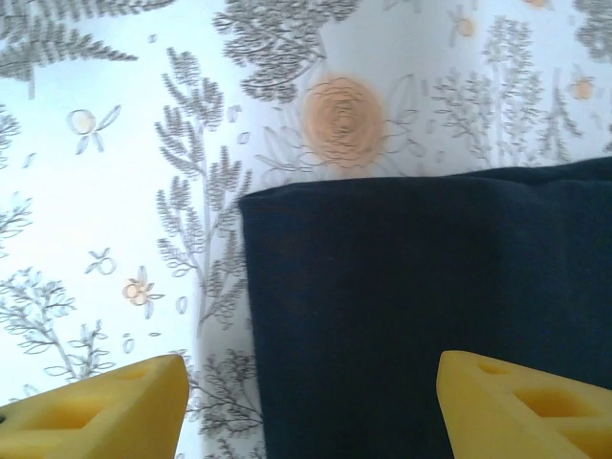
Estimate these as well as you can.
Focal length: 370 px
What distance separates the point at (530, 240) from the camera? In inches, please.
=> 7.1 inches
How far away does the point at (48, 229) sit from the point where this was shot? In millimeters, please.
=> 128 millimeters
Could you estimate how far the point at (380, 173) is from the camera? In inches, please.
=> 6.8 inches
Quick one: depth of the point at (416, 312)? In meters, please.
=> 0.163 meters
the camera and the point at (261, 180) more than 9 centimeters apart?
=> yep
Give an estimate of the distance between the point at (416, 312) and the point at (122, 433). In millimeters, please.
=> 127 millimeters
